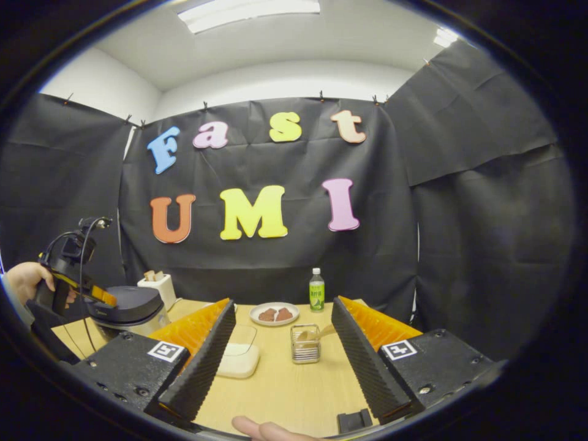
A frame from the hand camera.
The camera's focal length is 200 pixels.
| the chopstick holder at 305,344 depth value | 14.5 in |
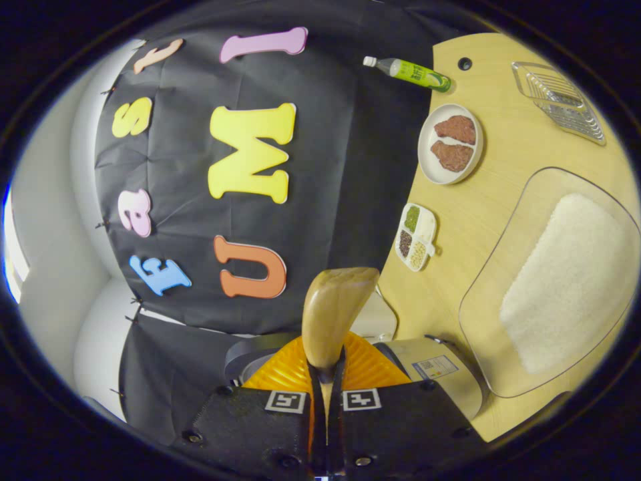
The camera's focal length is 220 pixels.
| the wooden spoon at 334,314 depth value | 3.3 in |
